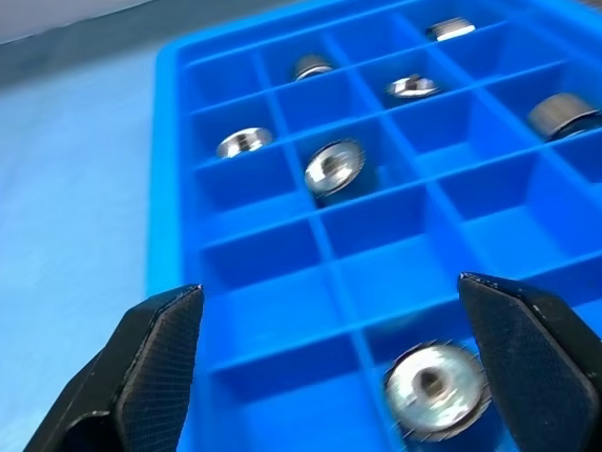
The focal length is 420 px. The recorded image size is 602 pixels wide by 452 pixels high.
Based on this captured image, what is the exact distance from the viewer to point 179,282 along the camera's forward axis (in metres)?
0.14

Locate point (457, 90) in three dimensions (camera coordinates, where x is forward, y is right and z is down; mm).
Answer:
(218, 81, -70)

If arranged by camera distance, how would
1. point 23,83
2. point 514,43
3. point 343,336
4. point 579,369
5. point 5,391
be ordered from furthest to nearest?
point 23,83 → point 514,43 → point 5,391 → point 343,336 → point 579,369

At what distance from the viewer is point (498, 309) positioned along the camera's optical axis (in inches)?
3.41

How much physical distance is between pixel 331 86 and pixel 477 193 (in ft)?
0.36

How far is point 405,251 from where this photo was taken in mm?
195

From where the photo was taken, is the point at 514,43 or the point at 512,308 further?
the point at 514,43

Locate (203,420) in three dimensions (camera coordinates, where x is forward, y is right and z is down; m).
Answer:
(0.121, -0.029, 0.058)

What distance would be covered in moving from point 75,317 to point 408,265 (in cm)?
16.5

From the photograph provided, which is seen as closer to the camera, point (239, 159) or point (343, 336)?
point (343, 336)

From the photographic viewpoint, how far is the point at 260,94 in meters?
0.24

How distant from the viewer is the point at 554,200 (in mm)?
177

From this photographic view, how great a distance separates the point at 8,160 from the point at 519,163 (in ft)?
1.14

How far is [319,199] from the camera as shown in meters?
0.20

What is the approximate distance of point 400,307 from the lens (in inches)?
6.95

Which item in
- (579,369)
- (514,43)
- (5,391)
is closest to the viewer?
(579,369)

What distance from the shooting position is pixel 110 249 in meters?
0.23

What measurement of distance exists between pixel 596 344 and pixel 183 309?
0.08 metres

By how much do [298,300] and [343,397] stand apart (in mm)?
48

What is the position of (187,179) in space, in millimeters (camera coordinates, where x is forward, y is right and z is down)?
(188, -52, -21)

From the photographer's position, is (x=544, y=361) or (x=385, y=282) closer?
(x=544, y=361)

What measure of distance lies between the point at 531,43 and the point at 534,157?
3.88 inches

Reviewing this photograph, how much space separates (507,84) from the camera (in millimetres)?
218
